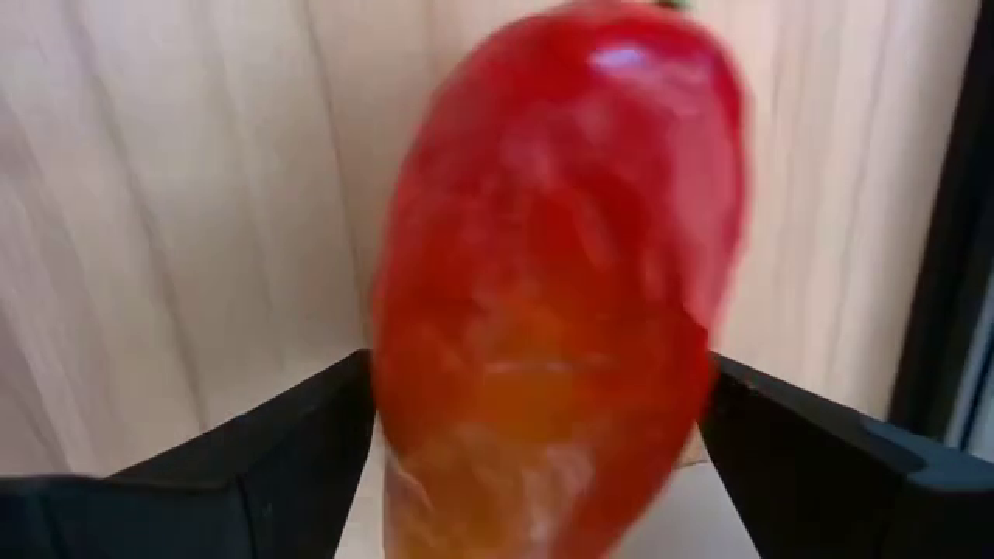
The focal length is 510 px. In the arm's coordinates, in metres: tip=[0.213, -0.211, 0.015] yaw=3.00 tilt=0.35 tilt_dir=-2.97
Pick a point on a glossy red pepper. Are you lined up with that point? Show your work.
Glossy red pepper: pixel (553, 280)
Going straight down, the gripper lands at: (540, 369)
Error right in the image ≈ -0.011 m (measured parallel to the ground, though from here the point appears right of the landing spot)
Error up in the image ≈ 0.027 m
Image right, in the arm's axes = (cos(yaw), sin(yaw)) = (cos(3.00), sin(3.00)) = (-0.990, 0.141)
Image up, in the arm's axes = (-sin(yaw), cos(yaw)) = (-0.141, -0.990)
Move = error right × image right + error up × image up = -0.011 × (-0.990, 0.141) + 0.027 × (-0.141, -0.990) = (0.007, -0.028) m
Goal = tip + move = (0.213, -0.211) + (0.007, -0.028) = (0.220, -0.239) m
Distance to move = √(0.007² + (-0.028)²) = 0.029 m
Lined up (within 0.02 m)? 0.029 ≥ 0.02, so no
